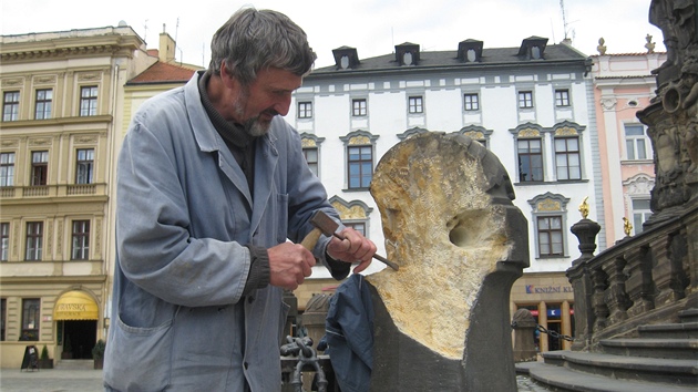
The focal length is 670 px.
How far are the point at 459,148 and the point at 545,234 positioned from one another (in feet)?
82.0

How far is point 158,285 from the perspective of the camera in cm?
163

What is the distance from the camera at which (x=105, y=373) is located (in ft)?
5.64

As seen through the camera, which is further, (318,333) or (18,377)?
(18,377)

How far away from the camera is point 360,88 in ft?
95.7

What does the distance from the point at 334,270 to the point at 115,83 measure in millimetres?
29491

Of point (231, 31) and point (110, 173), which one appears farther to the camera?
point (110, 173)

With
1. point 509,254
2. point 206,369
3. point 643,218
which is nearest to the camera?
point 206,369

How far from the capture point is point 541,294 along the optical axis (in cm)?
2595

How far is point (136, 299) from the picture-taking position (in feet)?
5.67

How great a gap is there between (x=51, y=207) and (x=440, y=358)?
29007 mm

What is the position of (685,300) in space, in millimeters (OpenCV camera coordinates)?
(3310, 1031, 6605)

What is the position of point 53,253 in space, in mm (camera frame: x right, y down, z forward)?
(-12251, 2367, 27844)

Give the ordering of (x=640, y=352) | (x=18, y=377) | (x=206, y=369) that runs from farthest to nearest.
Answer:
(x=18, y=377), (x=640, y=352), (x=206, y=369)

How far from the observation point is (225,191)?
185 cm

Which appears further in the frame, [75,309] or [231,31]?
[75,309]

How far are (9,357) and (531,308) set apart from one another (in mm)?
20559

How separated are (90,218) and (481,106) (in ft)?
56.2

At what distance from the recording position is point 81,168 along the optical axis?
2898cm

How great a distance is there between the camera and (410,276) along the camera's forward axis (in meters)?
2.88

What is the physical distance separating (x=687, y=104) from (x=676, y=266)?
1997 millimetres

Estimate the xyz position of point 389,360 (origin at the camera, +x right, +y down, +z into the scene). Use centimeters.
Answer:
(16, 67, 272)

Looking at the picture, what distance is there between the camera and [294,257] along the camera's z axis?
1.72m
